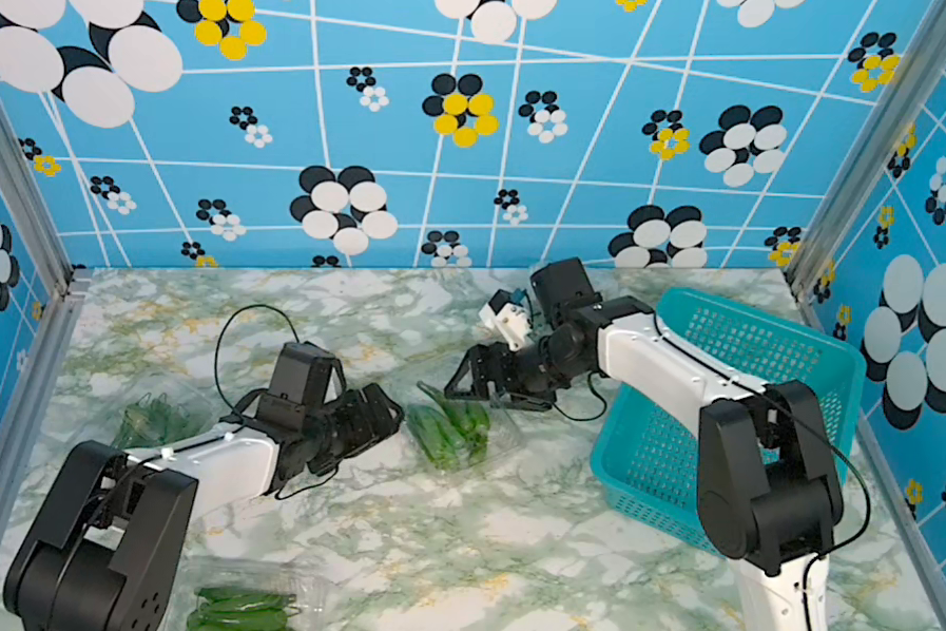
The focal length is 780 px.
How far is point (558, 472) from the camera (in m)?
1.007
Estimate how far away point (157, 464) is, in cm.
55.6
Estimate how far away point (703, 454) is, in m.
0.619
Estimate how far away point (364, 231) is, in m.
1.214
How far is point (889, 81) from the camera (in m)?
1.000
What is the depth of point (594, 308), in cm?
80.6
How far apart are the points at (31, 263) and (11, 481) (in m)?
0.357
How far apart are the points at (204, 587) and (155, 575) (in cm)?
39.3
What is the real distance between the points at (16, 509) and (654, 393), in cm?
77.4
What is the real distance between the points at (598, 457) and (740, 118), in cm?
52.2
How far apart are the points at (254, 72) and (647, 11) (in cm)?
49.2
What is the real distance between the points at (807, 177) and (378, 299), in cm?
65.1
